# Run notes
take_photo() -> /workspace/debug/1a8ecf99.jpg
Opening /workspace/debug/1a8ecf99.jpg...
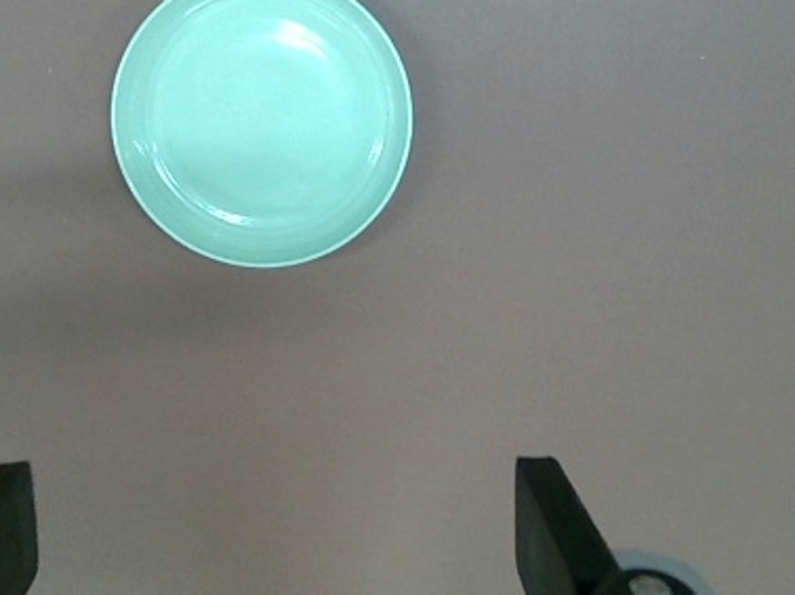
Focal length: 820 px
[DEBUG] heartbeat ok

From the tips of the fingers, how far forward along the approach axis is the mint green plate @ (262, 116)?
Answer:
0.40 m
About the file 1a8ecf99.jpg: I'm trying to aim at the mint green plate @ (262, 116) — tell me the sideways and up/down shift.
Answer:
left: 0.03 m, up: 0.06 m
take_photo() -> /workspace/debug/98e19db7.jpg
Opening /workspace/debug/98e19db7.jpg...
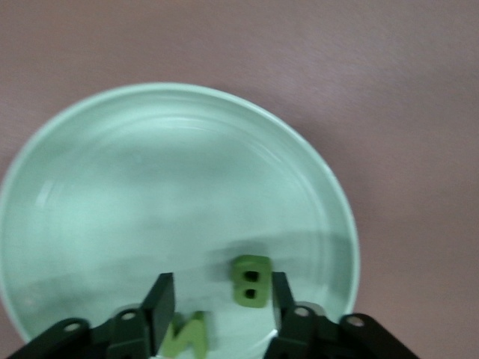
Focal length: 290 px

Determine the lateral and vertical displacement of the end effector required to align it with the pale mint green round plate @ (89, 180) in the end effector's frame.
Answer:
left: 0.08 m, up: 0.06 m
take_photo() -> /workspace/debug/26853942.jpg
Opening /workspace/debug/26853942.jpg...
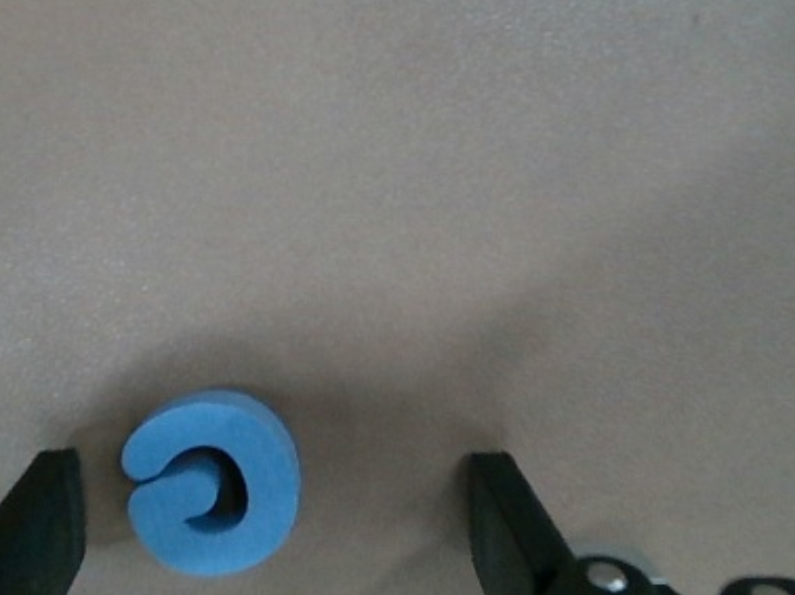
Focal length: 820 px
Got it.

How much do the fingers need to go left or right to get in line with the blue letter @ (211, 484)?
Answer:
left: 0.01 m
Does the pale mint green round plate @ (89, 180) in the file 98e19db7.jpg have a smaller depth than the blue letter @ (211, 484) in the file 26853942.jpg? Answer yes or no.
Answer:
no
